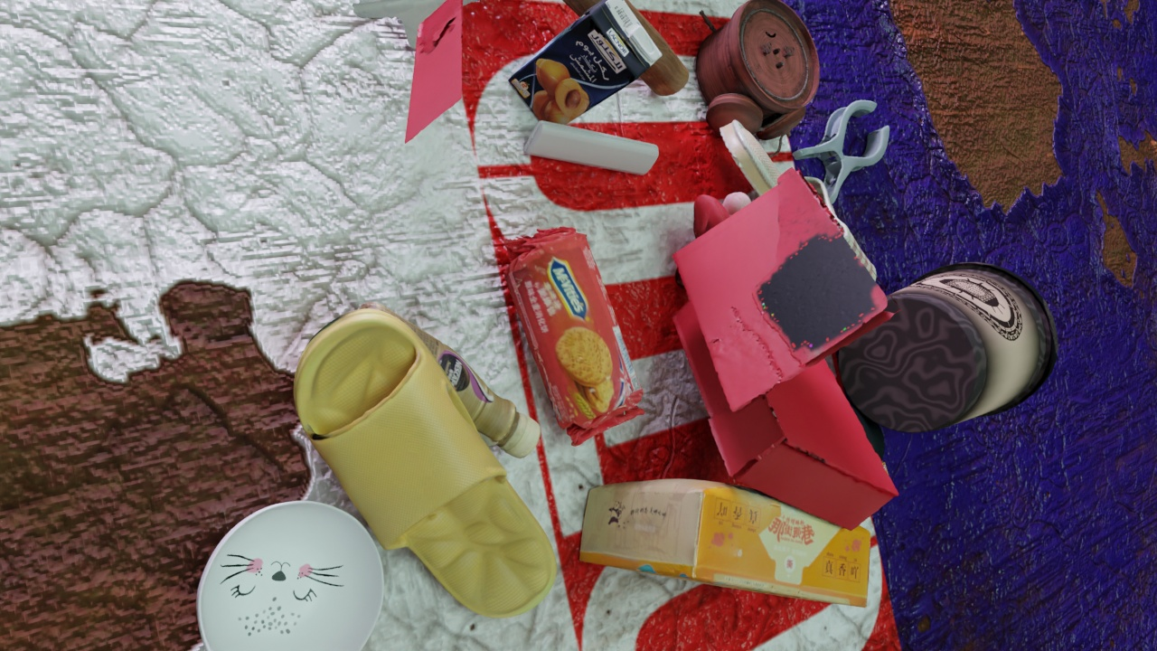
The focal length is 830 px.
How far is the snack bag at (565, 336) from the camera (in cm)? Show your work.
Edges: (538, 231), (608, 428)
Real size ≈ 17.2 cm
Apparent size = √((608 - 538)² + (428 - 231)²) = 209 px
Distance = focal length · real size / apparent size = 830 · 17.2 / 209 = 68.3 cm
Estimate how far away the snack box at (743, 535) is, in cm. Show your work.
Edges: (583, 511), (870, 559)
Real size ≈ 24.2 cm
Apparent size = √((870 - 583)² + (559 - 511)²) = 291 px
Distance = focal length · real size / apparent size = 830 · 24.2 / 291 = 69.0 cm
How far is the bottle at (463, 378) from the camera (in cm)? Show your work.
Edges: (366, 303), (534, 450)
Real size ≈ 16.5 cm
Apparent size = √((534 - 366)² + (450 - 303)²) = 223 px
Distance = focal length · real size / apparent size = 830 · 16.5 / 223 = 61.4 cm
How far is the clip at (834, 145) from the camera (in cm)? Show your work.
Edges: (825, 186), (889, 126)
Real size ≈ 10.1 cm
Apparent size = √((889 - 825)² + (186 - 126)²) = 88 px
Distance = focal length · real size / apparent size = 830 · 10.1 / 88 = 95.3 cm
